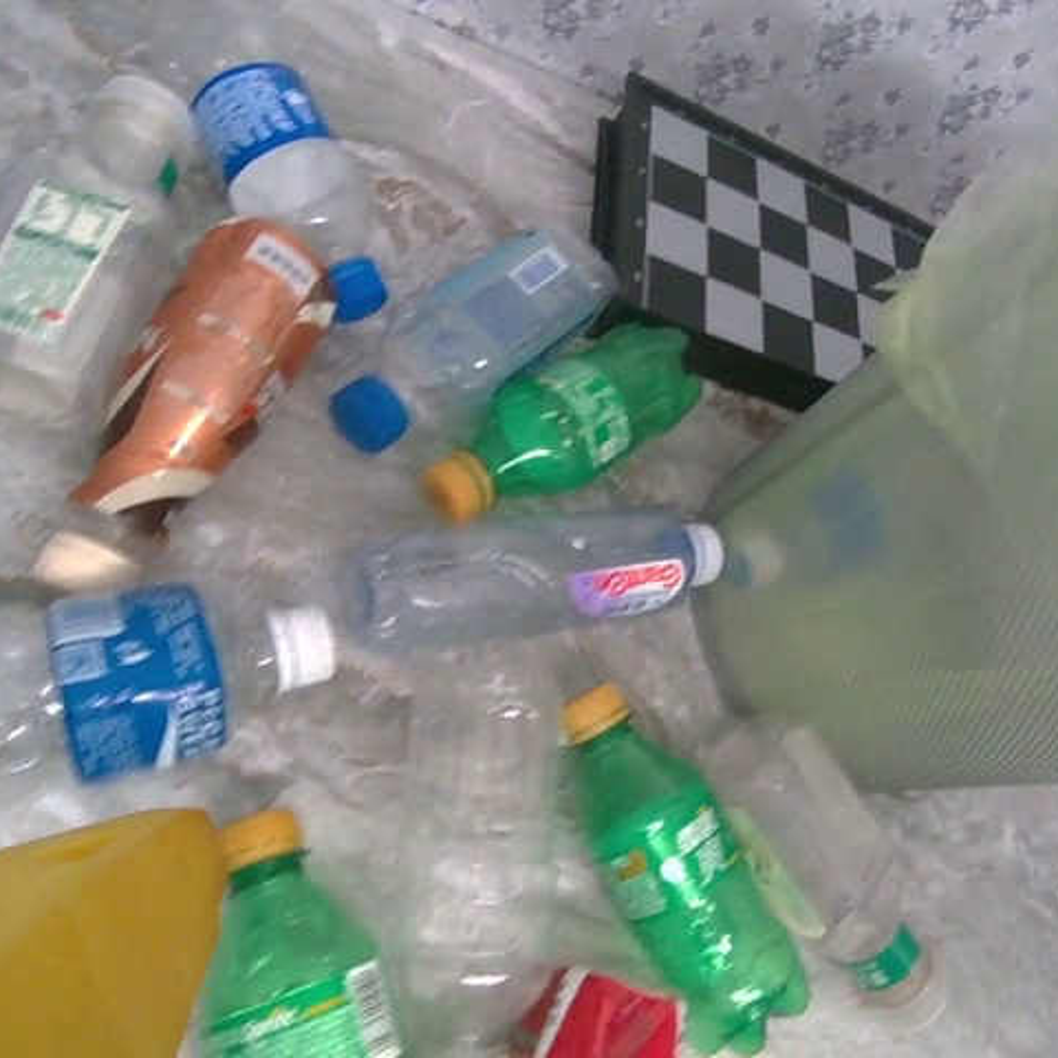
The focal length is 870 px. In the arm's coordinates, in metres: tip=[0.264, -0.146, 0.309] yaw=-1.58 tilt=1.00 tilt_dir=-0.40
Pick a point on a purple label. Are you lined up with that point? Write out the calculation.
Purple label: pixel (629, 587)
Spot straight below the gripper: (272, 914)
Offset right in the image ~ 0.129 m
Offset up in the image ~ 0.140 m
Image right, in the arm's axes = (cos(yaw), sin(yaw)) = (cos(-1.58), sin(-1.58)) = (-0.009, -1.000)
Image up, in the arm's axes = (-sin(yaw), cos(yaw)) = (1.000, -0.009)
Move = offset right * image right + offset up * image up = 0.129 * (-0.009, -1.000) + 0.140 * (1.000, -0.009) = (0.139, -0.130) m
Goal = tip + move = (0.264, -0.146) + (0.139, -0.130) = (0.403, -0.276) m
Distance to move = sqrt(0.139**2 + (-0.130)**2) = 0.190 m
Lined up (within 0.02 m)? 0.190 >= 0.02, so no
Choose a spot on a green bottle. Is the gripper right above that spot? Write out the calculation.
Green bottle: pixel (684, 860)
Spot straight below the gripper: (272, 914)
Offset right in the image ~ 0.151 m
Offset up in the image ~ 0.022 m
Image right, in the arm's axes = (cos(yaw), sin(yaw)) = (cos(-1.58), sin(-1.58)) = (-0.009, -1.000)
Image up, in the arm's axes = (-sin(yaw), cos(yaw)) = (1.000, -0.009)
Move = offset right * image right + offset up * image up = 0.151 * (-0.009, -1.000) + 0.022 * (1.000, -0.009) = (0.021, -0.151) m
Goal = tip + move = (0.264, -0.146) + (0.021, -0.151) = (0.285, -0.297) m
Distance to move = sqrt(0.021**2 + (-0.151)**2) = 0.152 m
Lined up (within 0.02 m)? 0.152 >= 0.02, so no
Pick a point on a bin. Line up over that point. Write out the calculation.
Bin: pixel (1026, 508)
Spot straight below the gripper: (272, 914)
Offset right in the image ~ 0.196 m
Offset up in the image ~ 0.127 m
Image right, in the arm's axes = (cos(yaw), sin(yaw)) = (cos(-1.58), sin(-1.58)) = (-0.009, -1.000)
Image up, in the arm's axes = (-sin(yaw), cos(yaw)) = (1.000, -0.009)
Move = offset right * image right + offset up * image up = 0.196 * (-0.009, -1.000) + 0.127 * (1.000, -0.009) = (0.125, -0.197) m
Goal = tip + move = (0.264, -0.146) + (0.125, -0.197) = (0.389, -0.343) m
Distance to move = sqrt(0.125**2 + (-0.197)**2) = 0.233 m
Lined up before the move (within 0.02 m)? 0.233 >= 0.02, so no
